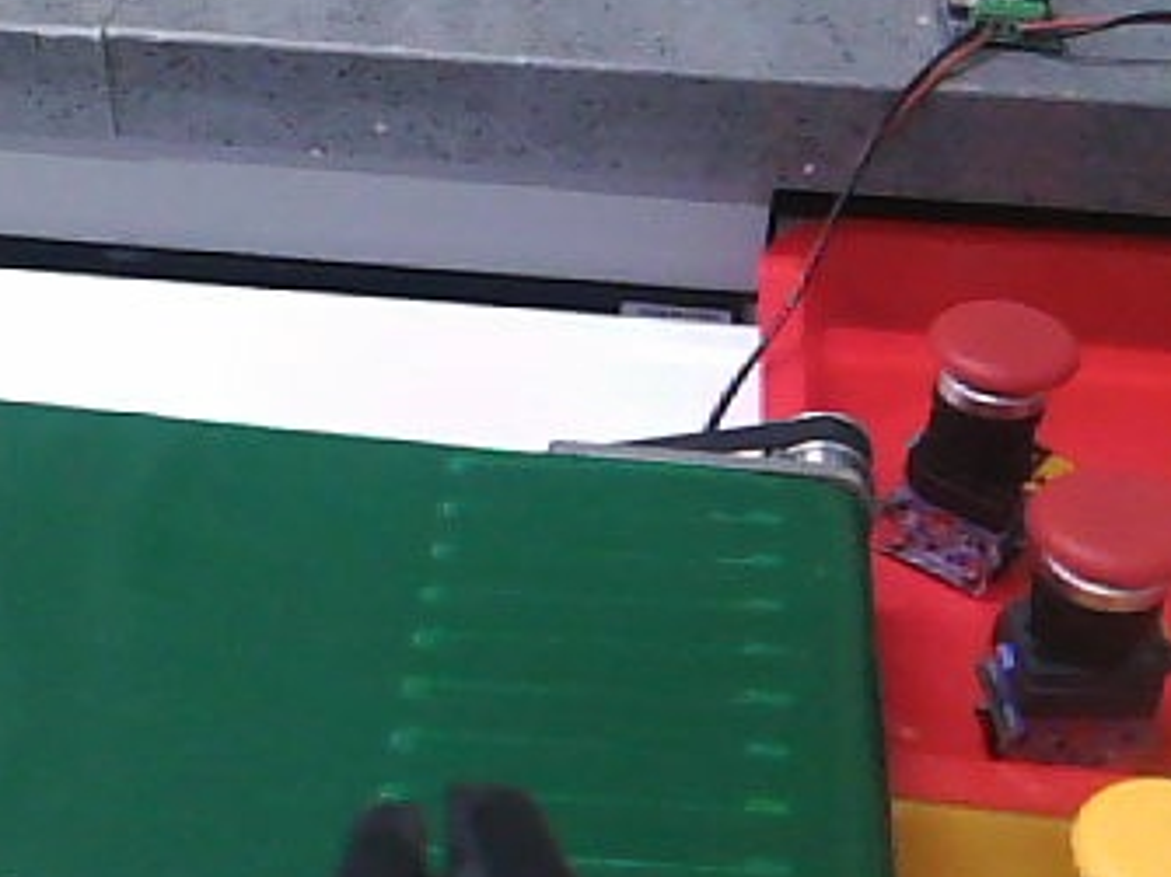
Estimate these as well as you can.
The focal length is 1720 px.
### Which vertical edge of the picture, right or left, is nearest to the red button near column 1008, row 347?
right

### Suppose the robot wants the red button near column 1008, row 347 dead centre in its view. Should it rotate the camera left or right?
right

